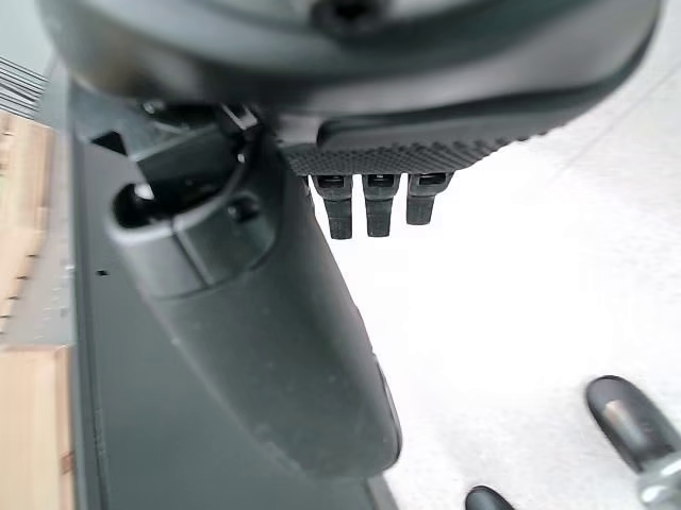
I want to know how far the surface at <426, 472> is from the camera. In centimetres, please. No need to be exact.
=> 51 cm
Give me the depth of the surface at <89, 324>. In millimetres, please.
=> 408 mm
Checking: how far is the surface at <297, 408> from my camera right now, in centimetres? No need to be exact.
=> 7 cm
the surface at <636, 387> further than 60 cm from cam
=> nope
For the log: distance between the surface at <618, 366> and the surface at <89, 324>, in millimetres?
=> 676 mm
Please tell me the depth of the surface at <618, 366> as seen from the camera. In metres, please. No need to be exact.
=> 0.40 m
